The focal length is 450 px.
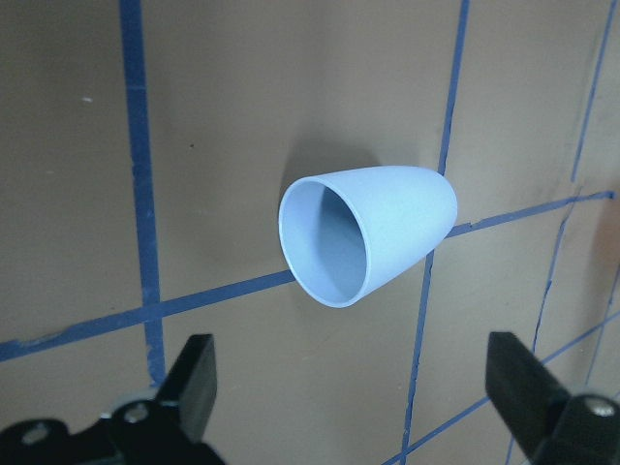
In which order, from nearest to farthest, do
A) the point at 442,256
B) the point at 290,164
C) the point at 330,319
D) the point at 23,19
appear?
the point at 23,19 < the point at 290,164 < the point at 330,319 < the point at 442,256

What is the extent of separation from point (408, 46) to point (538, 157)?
0.228 metres

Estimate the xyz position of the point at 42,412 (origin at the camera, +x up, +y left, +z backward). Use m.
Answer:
(-0.094, 0.143, -0.234)

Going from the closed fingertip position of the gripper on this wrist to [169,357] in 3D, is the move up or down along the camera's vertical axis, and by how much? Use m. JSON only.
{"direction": "down", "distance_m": 0.037}

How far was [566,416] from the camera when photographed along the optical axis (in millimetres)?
98

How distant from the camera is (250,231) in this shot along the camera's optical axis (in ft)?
0.922

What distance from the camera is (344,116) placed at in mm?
301

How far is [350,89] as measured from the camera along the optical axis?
29.7cm

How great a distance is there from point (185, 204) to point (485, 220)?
11.88 inches

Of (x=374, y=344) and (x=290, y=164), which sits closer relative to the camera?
(x=290, y=164)

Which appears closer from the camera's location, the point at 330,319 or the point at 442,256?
the point at 330,319

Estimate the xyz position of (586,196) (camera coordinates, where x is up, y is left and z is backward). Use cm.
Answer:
(4.4, -33.6, -56.6)

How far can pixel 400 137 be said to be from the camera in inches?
13.28

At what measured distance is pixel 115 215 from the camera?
0.230 m

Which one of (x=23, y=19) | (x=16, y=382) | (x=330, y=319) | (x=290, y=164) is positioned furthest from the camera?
(x=330, y=319)

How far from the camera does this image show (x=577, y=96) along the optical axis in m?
0.480

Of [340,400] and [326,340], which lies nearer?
[326,340]

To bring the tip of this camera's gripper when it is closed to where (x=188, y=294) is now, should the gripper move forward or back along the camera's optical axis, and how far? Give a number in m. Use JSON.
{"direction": "forward", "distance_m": 0.108}

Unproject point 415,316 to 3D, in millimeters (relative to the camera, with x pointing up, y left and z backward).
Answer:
(-78, -88, -413)

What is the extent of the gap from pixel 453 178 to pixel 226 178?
21.4cm

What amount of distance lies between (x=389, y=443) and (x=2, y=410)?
1.127 ft

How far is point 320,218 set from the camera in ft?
0.993

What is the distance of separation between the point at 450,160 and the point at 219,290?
0.727 ft

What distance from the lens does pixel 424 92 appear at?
0.339 meters

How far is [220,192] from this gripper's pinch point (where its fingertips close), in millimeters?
137

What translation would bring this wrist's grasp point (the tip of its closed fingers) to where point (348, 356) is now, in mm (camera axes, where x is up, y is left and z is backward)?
(-64, -13, -213)

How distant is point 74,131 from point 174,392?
152mm
